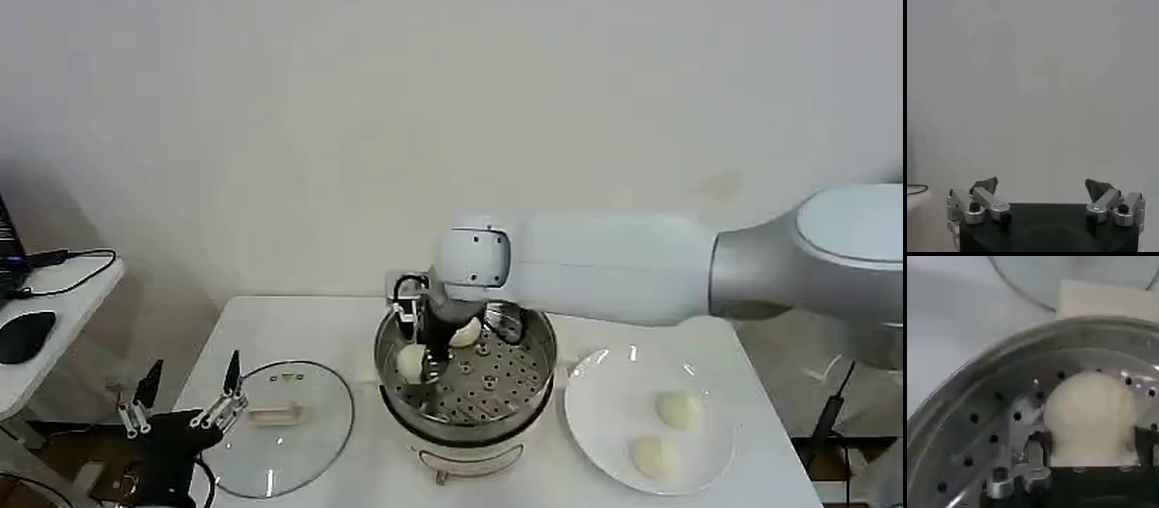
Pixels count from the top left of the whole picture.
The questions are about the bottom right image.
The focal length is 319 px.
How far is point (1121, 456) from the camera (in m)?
0.204
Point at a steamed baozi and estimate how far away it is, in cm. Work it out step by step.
Position in the image: (1089, 414)
Edge pixels: (1043, 418), (1137, 418)
Span in the image = 1137 - 1043 = 94 px
Real span ≈ 6.4 cm
Distance from the camera = focal length × real span / span in the image = 319 × 6.4 / 94 = 21.7 cm
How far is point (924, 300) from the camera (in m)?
0.404
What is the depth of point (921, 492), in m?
0.231
